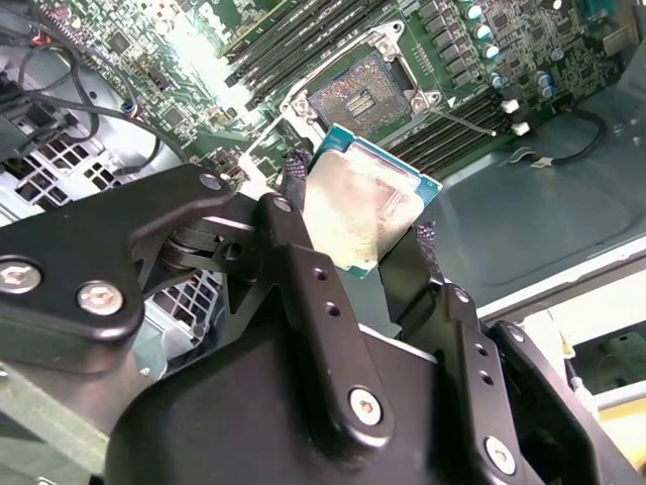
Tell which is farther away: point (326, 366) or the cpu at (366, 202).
the cpu at (366, 202)

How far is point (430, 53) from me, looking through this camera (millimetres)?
approximately 272 millimetres

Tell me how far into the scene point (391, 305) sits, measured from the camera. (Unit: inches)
approximately 5.5 inches

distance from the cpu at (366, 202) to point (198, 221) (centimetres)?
approximately 6.2 centimetres

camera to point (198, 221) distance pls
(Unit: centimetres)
approximately 10.0 centimetres

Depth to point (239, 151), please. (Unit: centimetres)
approximately 31.8 centimetres

